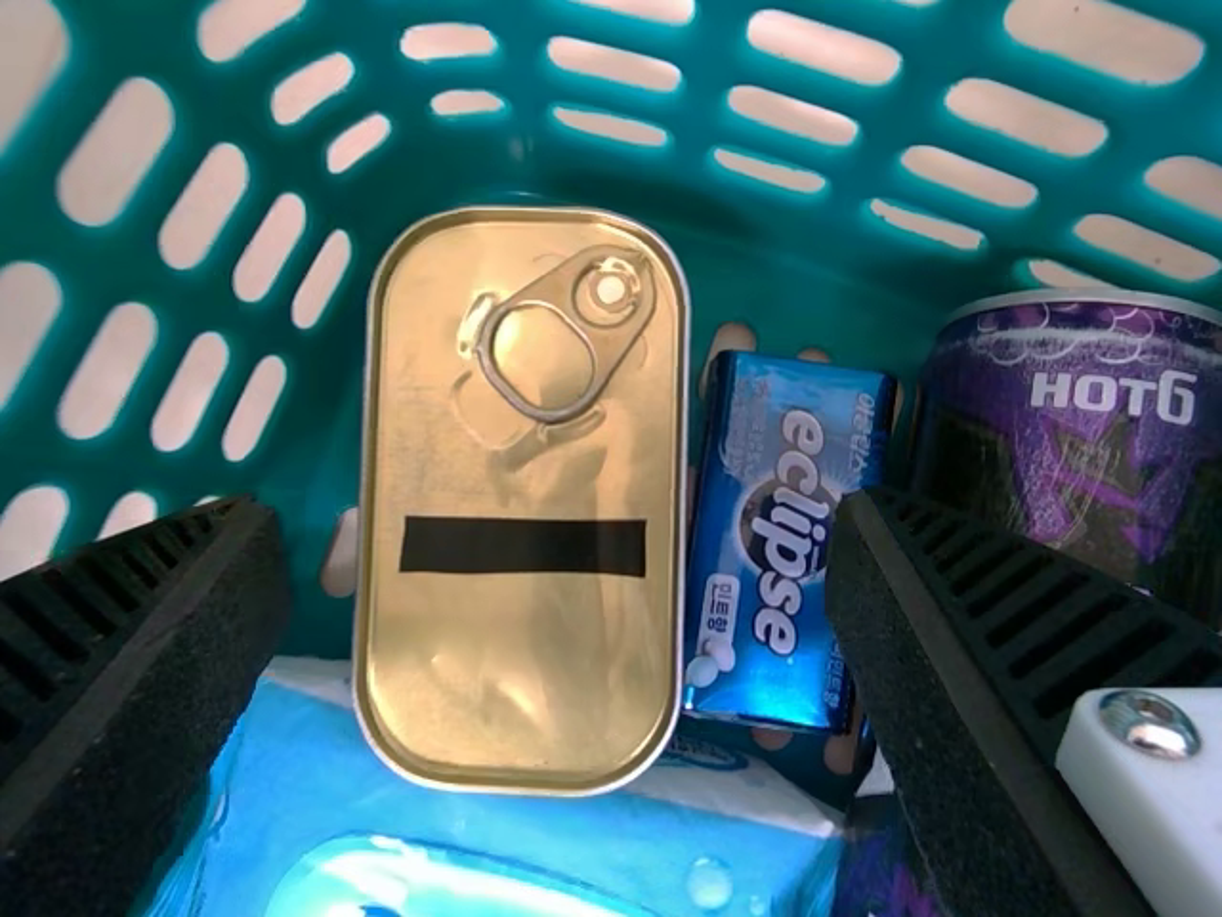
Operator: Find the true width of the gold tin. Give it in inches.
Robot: approximately 2.3 inches
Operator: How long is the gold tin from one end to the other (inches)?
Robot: approximately 4.0 inches
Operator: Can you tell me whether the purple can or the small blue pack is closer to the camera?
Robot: the purple can
